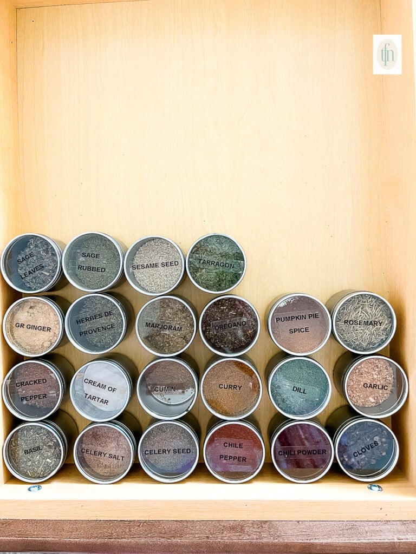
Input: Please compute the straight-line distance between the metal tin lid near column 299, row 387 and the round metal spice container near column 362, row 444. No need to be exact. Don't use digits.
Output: nine centimetres
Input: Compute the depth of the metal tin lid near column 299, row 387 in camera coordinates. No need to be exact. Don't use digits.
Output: fifty-one centimetres
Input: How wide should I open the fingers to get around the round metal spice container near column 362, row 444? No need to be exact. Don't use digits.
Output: six centimetres
